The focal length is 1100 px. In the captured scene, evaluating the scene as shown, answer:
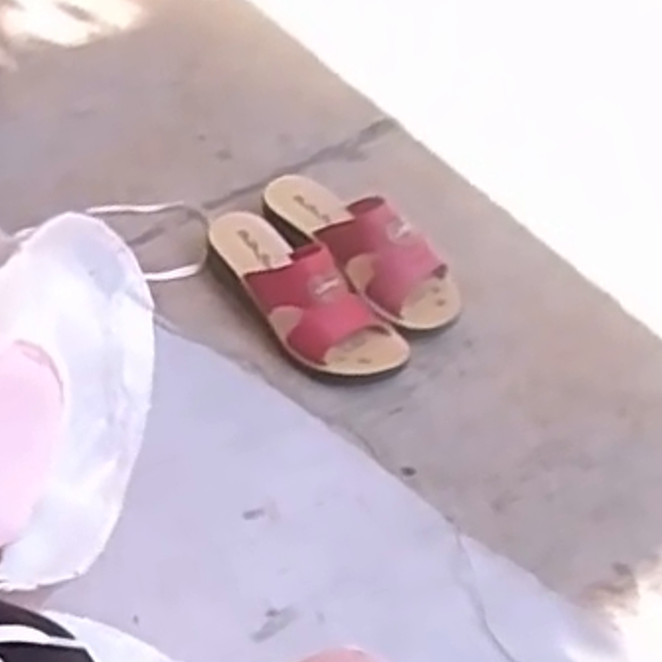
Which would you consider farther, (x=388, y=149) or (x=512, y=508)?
(x=388, y=149)

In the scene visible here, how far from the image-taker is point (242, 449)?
2.978 ft

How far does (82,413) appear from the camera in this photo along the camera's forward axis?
1.963ft

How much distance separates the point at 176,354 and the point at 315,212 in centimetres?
22.7

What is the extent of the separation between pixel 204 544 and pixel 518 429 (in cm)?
29.9

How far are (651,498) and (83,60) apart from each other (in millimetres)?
766

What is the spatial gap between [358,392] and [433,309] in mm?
109

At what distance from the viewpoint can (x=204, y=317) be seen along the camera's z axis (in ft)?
3.378

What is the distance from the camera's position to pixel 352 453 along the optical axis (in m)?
0.928

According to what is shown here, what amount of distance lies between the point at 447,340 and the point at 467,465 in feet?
0.437

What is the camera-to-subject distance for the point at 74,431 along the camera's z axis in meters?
0.597

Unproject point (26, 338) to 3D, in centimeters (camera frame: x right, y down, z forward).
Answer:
(-16.2, 0.4, 57.7)

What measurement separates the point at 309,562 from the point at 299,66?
0.626 m

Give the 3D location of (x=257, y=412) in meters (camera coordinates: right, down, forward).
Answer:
(-0.063, 0.070, 0.940)

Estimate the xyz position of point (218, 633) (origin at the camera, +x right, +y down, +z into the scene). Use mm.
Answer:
(-83, 227, 806)

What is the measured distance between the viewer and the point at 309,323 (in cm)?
96.4

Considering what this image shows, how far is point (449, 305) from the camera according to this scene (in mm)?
1040

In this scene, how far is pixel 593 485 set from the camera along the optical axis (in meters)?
0.955

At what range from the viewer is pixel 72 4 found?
1330 mm
